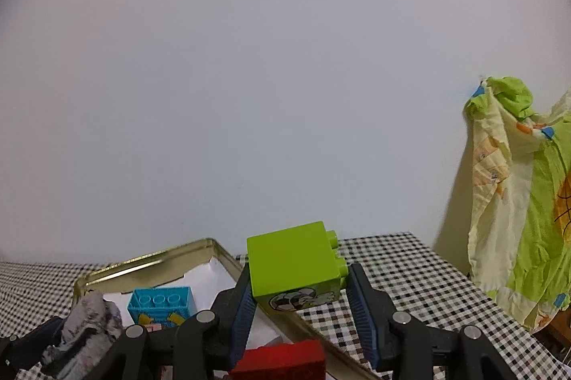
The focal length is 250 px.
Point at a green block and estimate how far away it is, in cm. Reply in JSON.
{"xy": [297, 270], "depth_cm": 10.2}
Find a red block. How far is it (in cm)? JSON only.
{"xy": [266, 368], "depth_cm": 12.6}
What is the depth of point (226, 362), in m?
0.065
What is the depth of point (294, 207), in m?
0.357
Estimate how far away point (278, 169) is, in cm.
33.2
